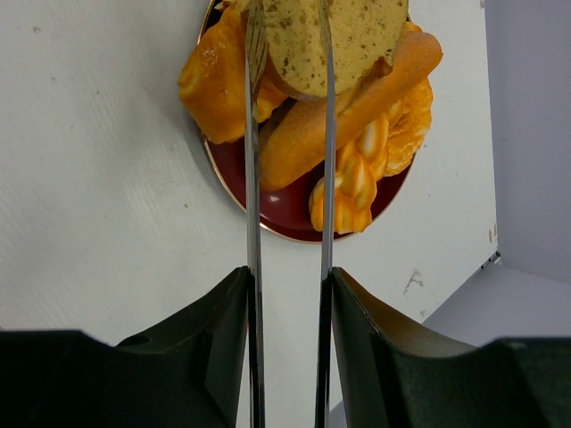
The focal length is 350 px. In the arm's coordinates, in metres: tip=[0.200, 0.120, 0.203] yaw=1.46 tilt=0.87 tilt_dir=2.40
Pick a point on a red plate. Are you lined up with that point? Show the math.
Red plate: pixel (284, 209)
Where the gripper would land if it went straight down: (163, 202)
Offset right in the image ≈ 0.124 m
Offset up in the image ≈ -0.018 m
Image right, in the arm's axes = (cos(yaw), sin(yaw)) = (cos(1.46), sin(1.46)) = (0.111, 0.994)
Image up, in the arm's axes = (-sin(yaw), cos(yaw)) = (-0.994, 0.111)
Move = offset right × image right + offset up × image up = 0.124 × (0.111, 0.994) + (-0.018) × (-0.994, 0.111) = (0.032, 0.121) m
New position = tip + move = (0.200, 0.120) + (0.032, 0.121) = (0.232, 0.241) m
Length of the move = √(0.032² + 0.121²) = 0.125 m
Lined up (within 0.02 m)? 0.125 ≥ 0.02, so no
